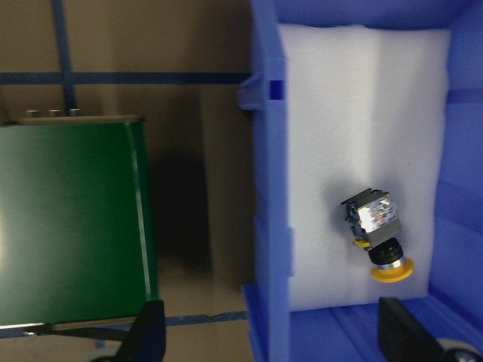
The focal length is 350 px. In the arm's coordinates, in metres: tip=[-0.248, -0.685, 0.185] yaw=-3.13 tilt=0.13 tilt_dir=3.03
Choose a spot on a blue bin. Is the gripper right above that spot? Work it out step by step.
Blue bin: pixel (341, 333)
Spot straight below the gripper: (230, 216)
Error right in the image ≈ 0.093 m
Error up in the image ≈ -0.099 m
Image right, in the arm's axes = (cos(yaw), sin(yaw)) = (cos(-3.13), sin(-3.13)) = (-1.000, -0.012)
Image up, in the arm's axes = (-sin(yaw), cos(yaw)) = (0.012, -1.000)
Move = error right × image right + error up × image up = 0.093 × (-1.000, -0.012) + (-0.099) × (0.012, -1.000) = (-0.094, 0.098) m
Target = tip + move = (-0.248, -0.685) + (-0.094, 0.098) = (-0.342, -0.587) m
Length of the move = √((-0.094)² + 0.098²) = 0.136 m
Lined up (within 0.02 m)? 0.136 ≥ 0.02, so no
